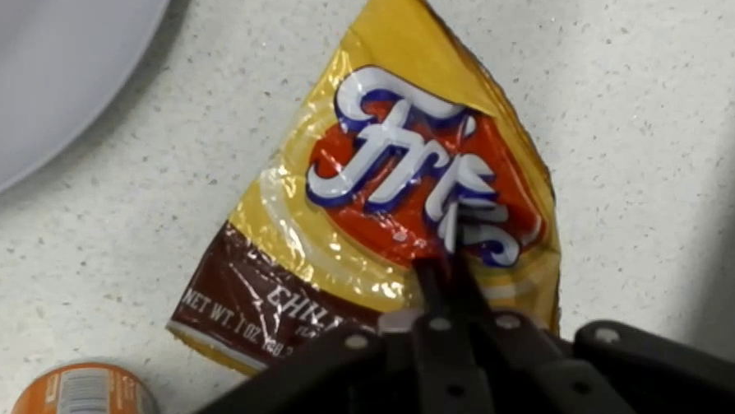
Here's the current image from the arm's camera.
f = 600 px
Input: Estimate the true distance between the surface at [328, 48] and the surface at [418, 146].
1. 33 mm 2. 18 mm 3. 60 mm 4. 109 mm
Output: 4.
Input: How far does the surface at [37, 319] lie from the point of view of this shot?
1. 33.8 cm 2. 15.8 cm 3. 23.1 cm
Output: 3.
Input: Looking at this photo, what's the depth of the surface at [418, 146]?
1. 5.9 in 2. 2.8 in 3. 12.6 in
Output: 1.
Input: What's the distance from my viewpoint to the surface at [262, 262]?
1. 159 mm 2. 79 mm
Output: 1.
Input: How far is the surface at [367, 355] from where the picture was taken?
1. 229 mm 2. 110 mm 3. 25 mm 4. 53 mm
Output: 2.
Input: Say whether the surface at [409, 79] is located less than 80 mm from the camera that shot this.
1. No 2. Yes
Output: 1.
